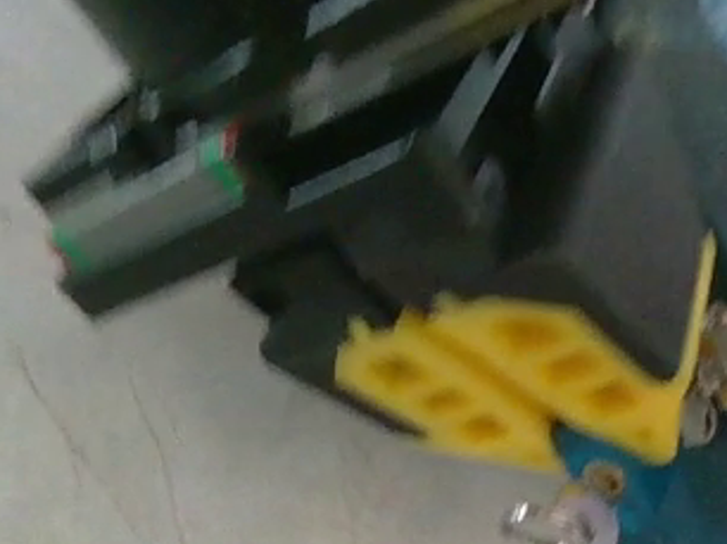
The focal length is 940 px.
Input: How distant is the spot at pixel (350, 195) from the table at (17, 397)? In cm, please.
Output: They're about 10.8 cm apart.
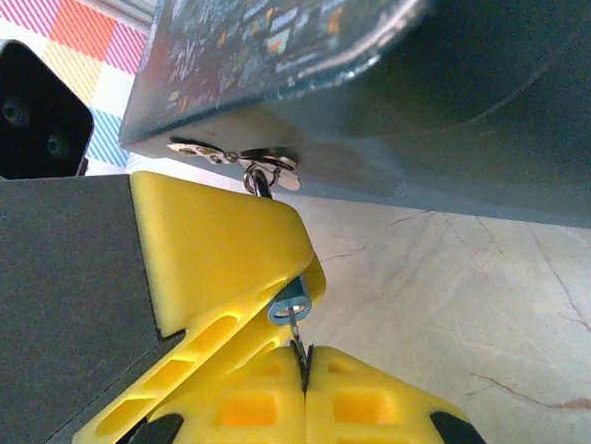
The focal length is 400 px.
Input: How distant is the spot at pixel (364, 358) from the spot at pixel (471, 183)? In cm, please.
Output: They're about 7.1 cm apart.
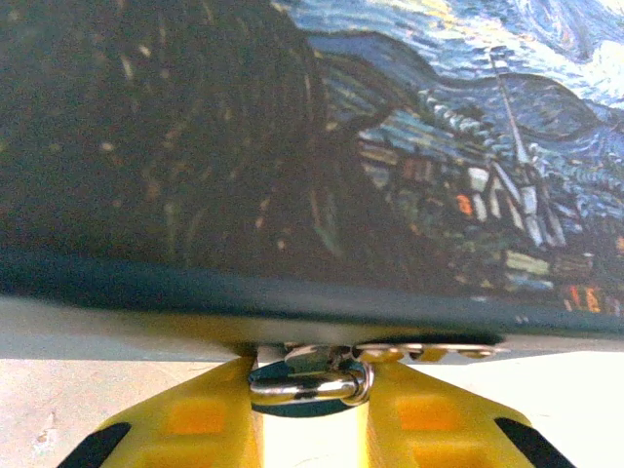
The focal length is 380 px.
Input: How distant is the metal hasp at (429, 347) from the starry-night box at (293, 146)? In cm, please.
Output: They're about 4.4 cm apart.
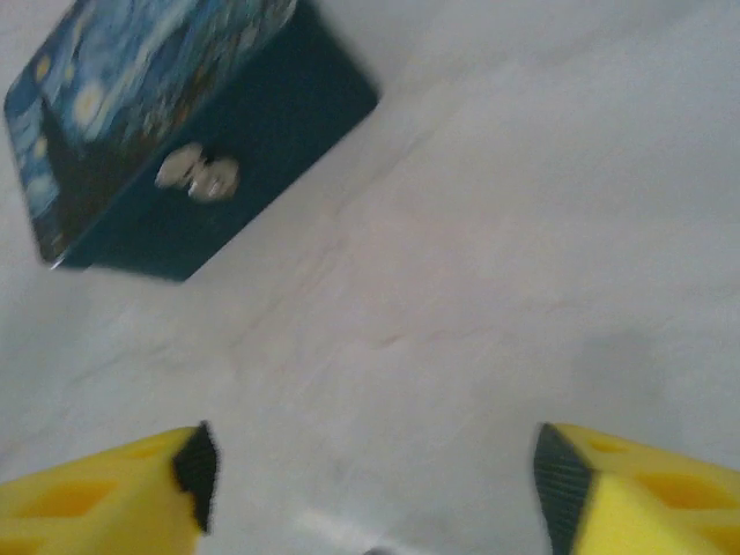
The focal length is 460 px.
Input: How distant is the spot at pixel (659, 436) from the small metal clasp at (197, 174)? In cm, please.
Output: They're about 21.0 cm apart.
